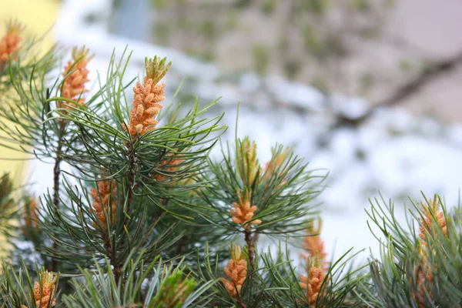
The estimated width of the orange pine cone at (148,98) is 0.7 in.
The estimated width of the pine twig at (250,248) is 0.2 in.
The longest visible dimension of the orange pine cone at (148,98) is 2.1 in.
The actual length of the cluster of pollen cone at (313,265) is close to 2.4 in.
